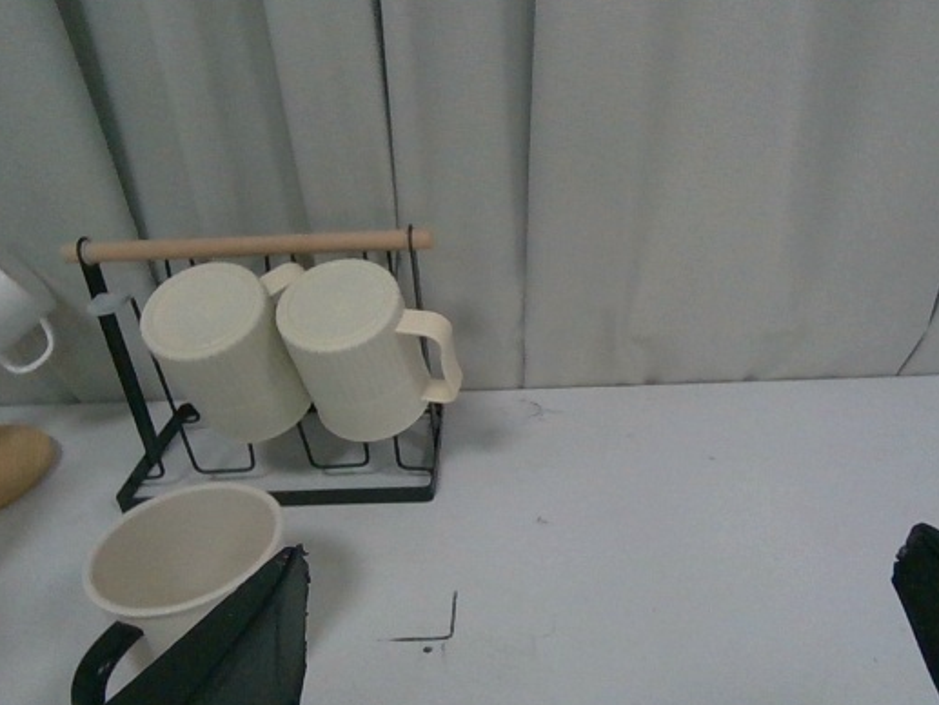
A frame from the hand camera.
[INFO] the cup near <351, 333> lateral position vs fingertips (millimeters): left by 102
[INFO] tool tip to the rack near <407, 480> along axis (millimeters): 344
[INFO] axial distance tip to the cup near <351, 333> (millimeters): 295
